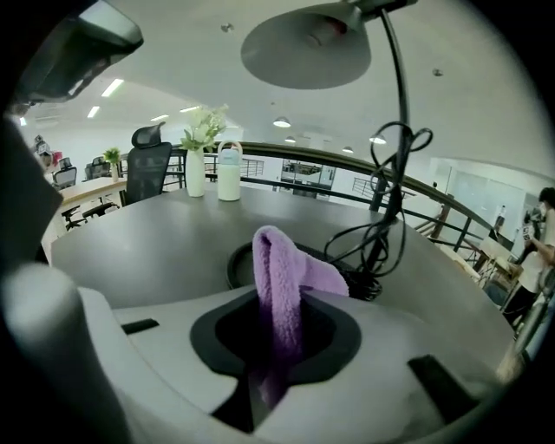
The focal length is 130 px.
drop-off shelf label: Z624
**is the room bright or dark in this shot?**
bright, evenly lit indoors

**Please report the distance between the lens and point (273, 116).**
about 4.5 m

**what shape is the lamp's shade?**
it's a wide, rounded dome.

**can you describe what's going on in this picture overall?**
a gripper is holding a fuzzy purple cloth over a grey table in what looks like an open office. there's a desk lamp with a tangled black cord, a vase of flowers and a pale green container with a handle on the table. office chairs, a railing and someone in a light top can be seen further back.

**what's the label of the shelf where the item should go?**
it should go to the shelf labeled Z624.

